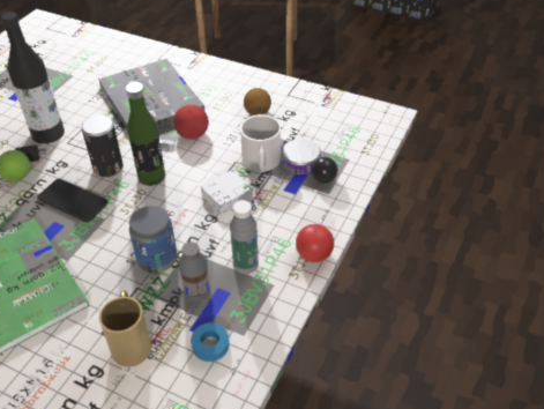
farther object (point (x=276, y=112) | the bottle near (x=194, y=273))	Point (x=276, y=112)
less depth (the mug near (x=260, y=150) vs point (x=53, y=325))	Point (x=53, y=325)
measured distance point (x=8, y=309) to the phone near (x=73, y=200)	1 ft
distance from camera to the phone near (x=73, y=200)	4 ft
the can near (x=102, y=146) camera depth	4 ft
